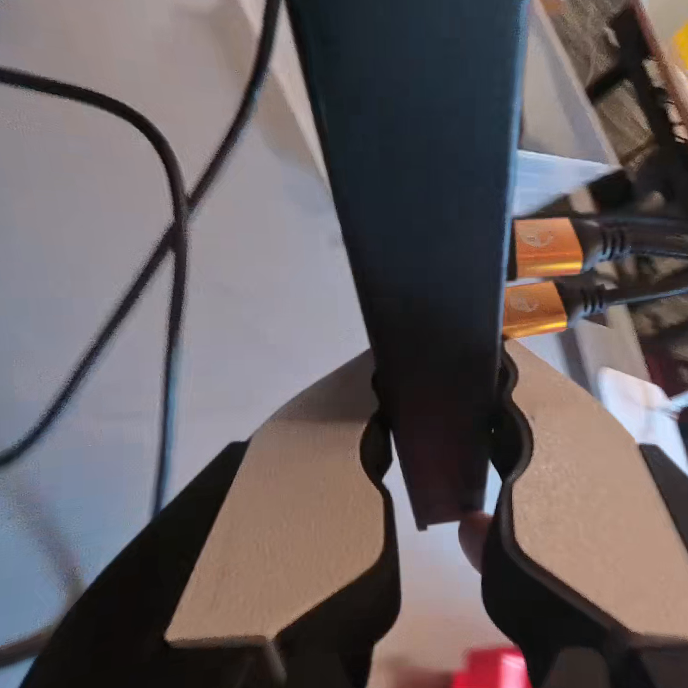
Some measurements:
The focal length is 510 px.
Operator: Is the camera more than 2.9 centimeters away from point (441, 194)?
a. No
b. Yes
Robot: b
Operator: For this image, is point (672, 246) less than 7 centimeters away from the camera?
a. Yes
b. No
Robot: b
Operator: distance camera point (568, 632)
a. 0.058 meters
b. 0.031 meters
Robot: a
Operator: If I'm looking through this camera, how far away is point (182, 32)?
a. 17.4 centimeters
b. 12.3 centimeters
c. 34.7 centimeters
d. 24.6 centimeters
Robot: c
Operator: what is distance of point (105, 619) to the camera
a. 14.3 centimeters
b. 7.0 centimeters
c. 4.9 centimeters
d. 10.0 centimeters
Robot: b
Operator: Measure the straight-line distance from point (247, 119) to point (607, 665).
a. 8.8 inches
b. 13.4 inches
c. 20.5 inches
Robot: b
